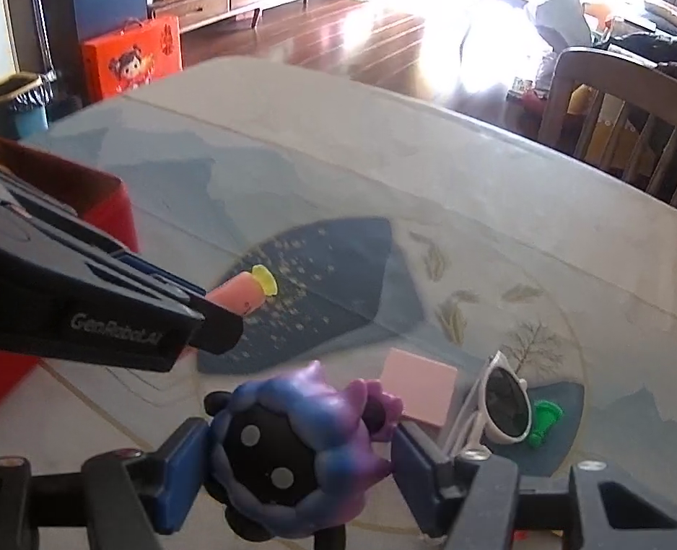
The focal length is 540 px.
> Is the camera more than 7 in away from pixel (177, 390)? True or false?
true
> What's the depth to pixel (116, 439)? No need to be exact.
26 cm
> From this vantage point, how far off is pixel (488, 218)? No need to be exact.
43 cm
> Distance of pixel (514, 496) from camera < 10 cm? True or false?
true
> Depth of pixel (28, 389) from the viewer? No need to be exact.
27 cm
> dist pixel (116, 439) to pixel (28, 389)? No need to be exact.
7 cm
